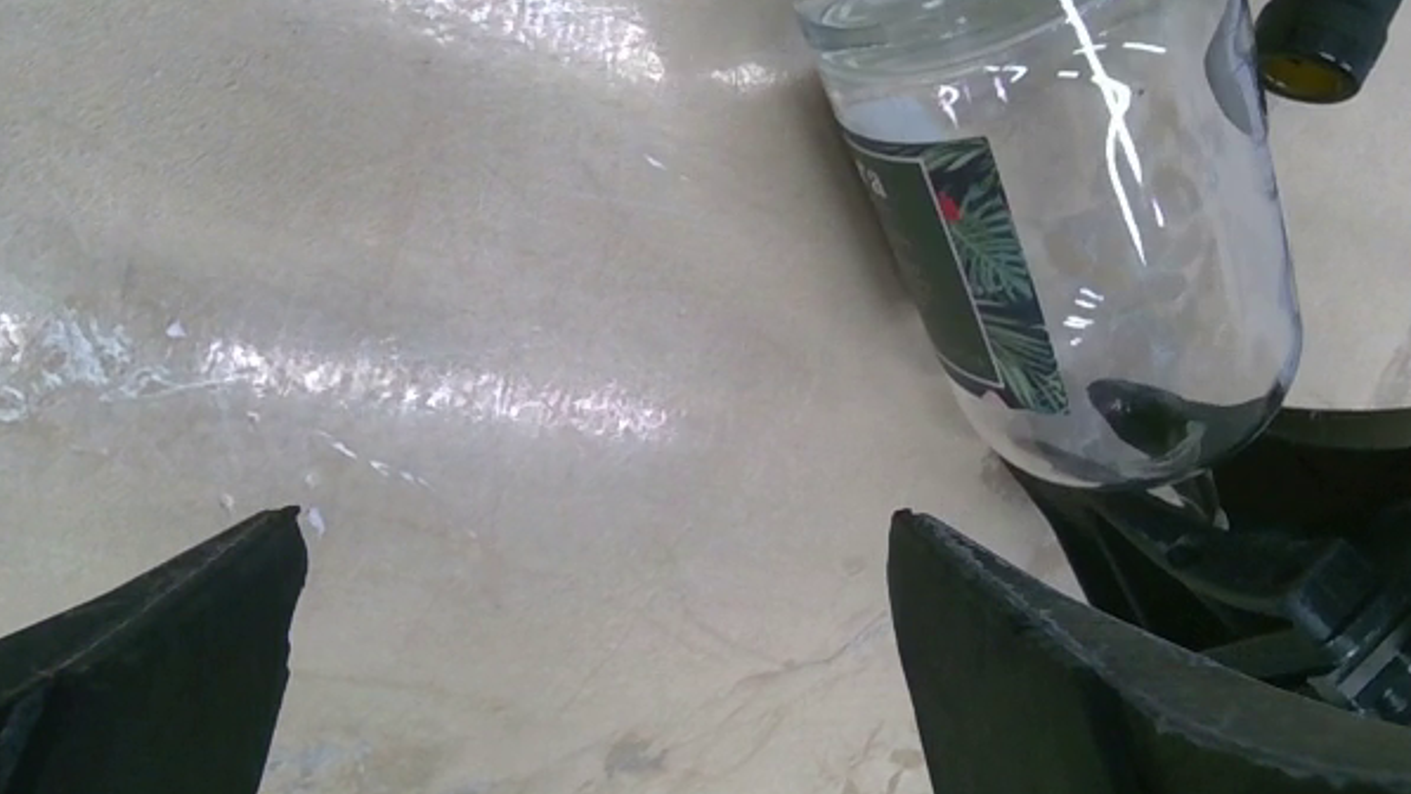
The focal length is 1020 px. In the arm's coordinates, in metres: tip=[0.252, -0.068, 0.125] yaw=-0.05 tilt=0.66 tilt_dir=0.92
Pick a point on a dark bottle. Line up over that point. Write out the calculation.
Dark bottle: pixel (1324, 31)
Where the gripper would land: (420, 325)
Error right in the picture ≈ 0.217 m
Error up in the picture ≈ 0.072 m
Picture right, in the arm's axes = (cos(yaw), sin(yaw)) = (cos(-0.05), sin(-0.05)) = (0.999, -0.050)
Picture up, in the arm's axes = (-sin(yaw), cos(yaw)) = (0.050, 0.999)
Move = error right × picture right + error up × picture up = 0.217 × (0.999, -0.050) + 0.072 × (0.050, 0.999) = (0.220, 0.061) m
New position = tip + move = (0.252, -0.068) + (0.220, 0.061) = (0.472, -0.007) m
Distance to move = √(0.220² + 0.061²) = 0.228 m
Already lined up (within 0.02 m)? 0.228 ≥ 0.02, so no
